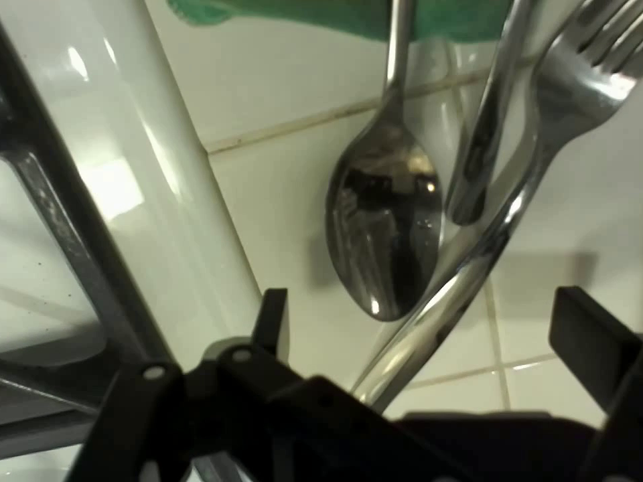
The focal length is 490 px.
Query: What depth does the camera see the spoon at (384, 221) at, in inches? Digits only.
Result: 5.6
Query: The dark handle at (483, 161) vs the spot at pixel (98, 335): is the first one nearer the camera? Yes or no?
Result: yes
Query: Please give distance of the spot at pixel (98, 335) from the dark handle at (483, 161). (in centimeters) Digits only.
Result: 18.3
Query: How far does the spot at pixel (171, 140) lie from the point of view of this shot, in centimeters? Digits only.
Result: 15.7
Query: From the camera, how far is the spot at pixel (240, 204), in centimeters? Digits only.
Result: 16.4
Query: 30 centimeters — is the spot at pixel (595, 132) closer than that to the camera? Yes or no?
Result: yes
